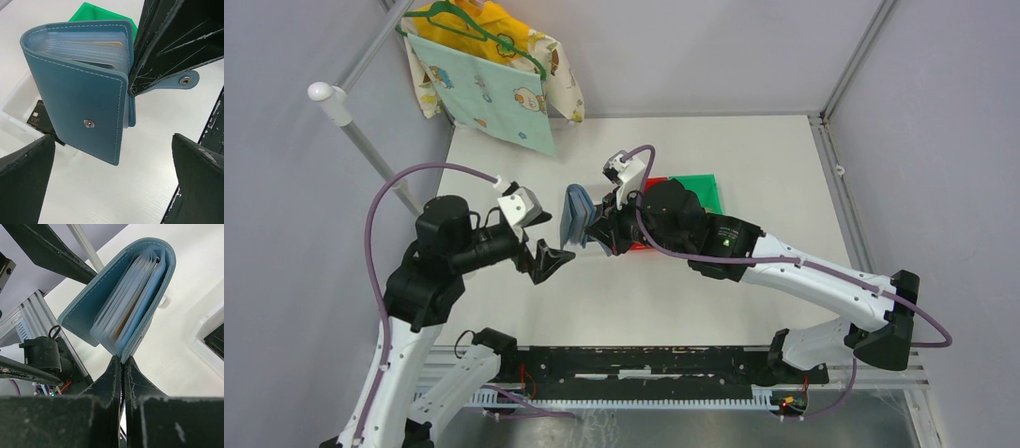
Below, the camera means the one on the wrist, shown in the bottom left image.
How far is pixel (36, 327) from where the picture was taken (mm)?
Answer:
Approximately 631 millimeters.
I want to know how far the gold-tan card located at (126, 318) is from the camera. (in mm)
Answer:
Approximately 114 millimeters.
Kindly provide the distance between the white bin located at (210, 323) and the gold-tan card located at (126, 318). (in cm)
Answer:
Approximately 33.3 centimeters.
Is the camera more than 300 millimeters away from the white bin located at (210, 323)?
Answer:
Yes.
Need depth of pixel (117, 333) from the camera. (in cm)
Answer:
Approximately 11.4 centimeters.
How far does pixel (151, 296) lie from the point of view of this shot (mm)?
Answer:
Approximately 110 millimeters.
